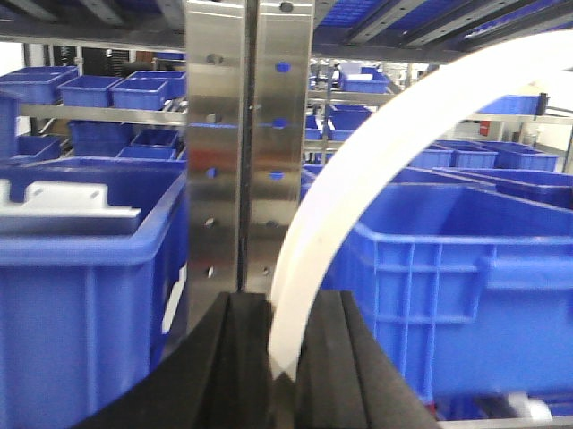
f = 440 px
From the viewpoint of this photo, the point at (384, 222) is 82.6 cm away.
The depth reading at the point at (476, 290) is 42.1 cm.
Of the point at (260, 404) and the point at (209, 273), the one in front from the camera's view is the point at (260, 404).
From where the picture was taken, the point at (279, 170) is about 42.4 cm away.
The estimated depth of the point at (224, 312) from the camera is 9.6 cm.
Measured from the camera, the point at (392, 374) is 7.8 cm away.
